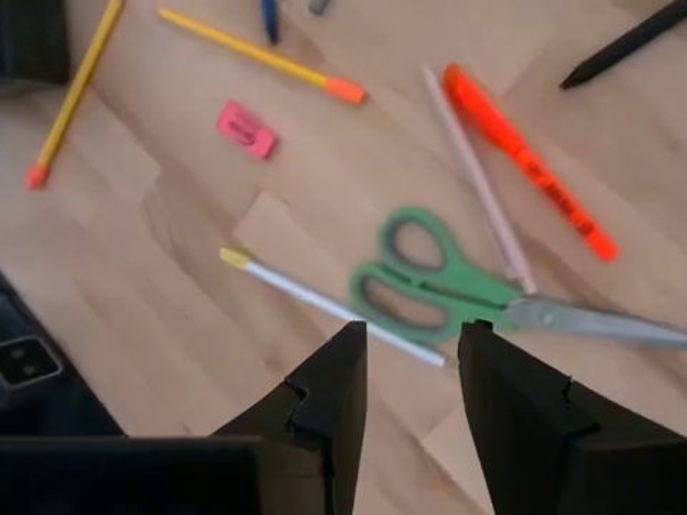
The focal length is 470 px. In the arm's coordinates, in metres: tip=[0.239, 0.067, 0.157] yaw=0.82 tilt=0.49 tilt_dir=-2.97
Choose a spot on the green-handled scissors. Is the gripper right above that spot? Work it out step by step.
Green-handled scissors: at (471, 292)
Where the gripper would land: (509, 275)
Error right in the picture: about -0.020 m
Error up in the picture: about -0.009 m
Picture right, in the arm's axes = (cos(yaw), sin(yaw)) = (cos(0.82), sin(0.82)) = (0.682, 0.731)
Picture up, in the arm's axes = (-sin(yaw), cos(yaw)) = (-0.731, 0.682)
Move = error right * picture right + error up * picture up = -0.020 * (0.682, 0.731) + (-0.009) * (-0.731, 0.682) = (-0.007, -0.021) m
New position = tip + move = (0.239, 0.067) + (-0.007, -0.021) = (0.232, 0.046) m
Distance to move = sqrt((-0.007)^2 + (-0.021)^2) = 0.022 m
Lined up (within 0.02 m)? 0.022 >= 0.02, so no
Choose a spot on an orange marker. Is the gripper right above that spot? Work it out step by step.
Orange marker: at (528, 163)
Where the gripper would land: (509, 275)
Error right in the picture: about 0.009 m
Error up in the picture: about 0.062 m
Picture right, in the arm's axes = (cos(yaw), sin(yaw)) = (cos(0.82), sin(0.82)) = (0.682, 0.731)
Picture up, in the arm's axes = (-sin(yaw), cos(yaw)) = (-0.731, 0.682)
Move = error right * picture right + error up * picture up = 0.009 * (0.682, 0.731) + 0.062 * (-0.731, 0.682) = (-0.039, 0.049) m
New position = tip + move = (0.239, 0.067) + (-0.039, 0.049) = (0.200, 0.116) m
Distance to move = sqrt((-0.039)^2 + 0.049^2) = 0.063 m
Lined up (within 0.02 m)? 0.063 >= 0.02, so no
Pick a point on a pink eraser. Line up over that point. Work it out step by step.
Pink eraser: at (248, 129)
Where the gripper would land: (509, 275)
Error right in the picture: about -0.170 m
Error up in the picture: about 0.093 m
Picture right, in the arm's axes = (cos(yaw), sin(yaw)) = (cos(0.82), sin(0.82)) = (0.682, 0.731)
Picture up, in the arm's axes = (-sin(yaw), cos(yaw)) = (-0.731, 0.682)
Move = error right * picture right + error up * picture up = -0.170 * (0.682, 0.731) + 0.093 * (-0.731, 0.682) = (-0.184, -0.061) m
New position = tip + move = (0.239, 0.067) + (-0.184, -0.061) = (0.055, 0.006) m
Distance to move = sqrt((-0.184)^2 + (-0.061)^2) = 0.194 m
Lined up before the move (within 0.02 m)? 0.194 >= 0.02, so no
